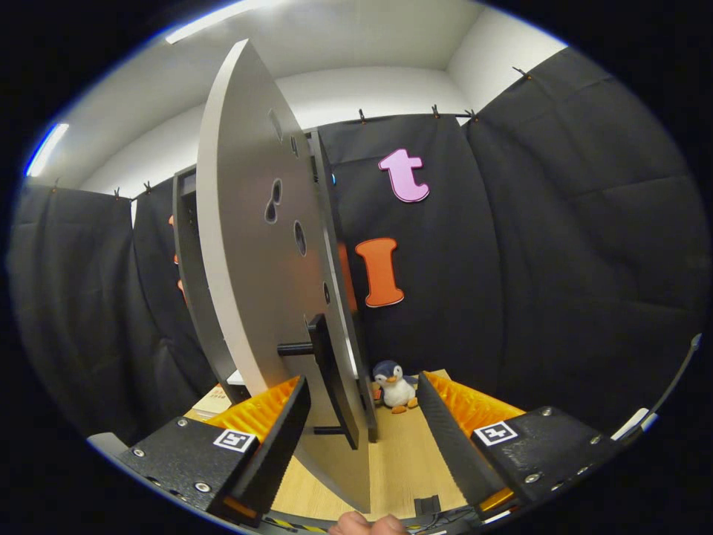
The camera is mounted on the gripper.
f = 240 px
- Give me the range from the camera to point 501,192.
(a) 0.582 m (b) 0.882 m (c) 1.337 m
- (b) 0.882 m
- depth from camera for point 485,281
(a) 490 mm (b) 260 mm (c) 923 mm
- (c) 923 mm
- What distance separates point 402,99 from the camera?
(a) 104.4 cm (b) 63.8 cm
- (a) 104.4 cm
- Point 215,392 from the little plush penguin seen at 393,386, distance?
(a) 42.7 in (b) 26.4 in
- (b) 26.4 in
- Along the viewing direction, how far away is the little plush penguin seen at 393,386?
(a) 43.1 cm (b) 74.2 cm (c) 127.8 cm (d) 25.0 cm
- (b) 74.2 cm
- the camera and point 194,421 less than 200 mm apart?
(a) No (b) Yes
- (b) Yes
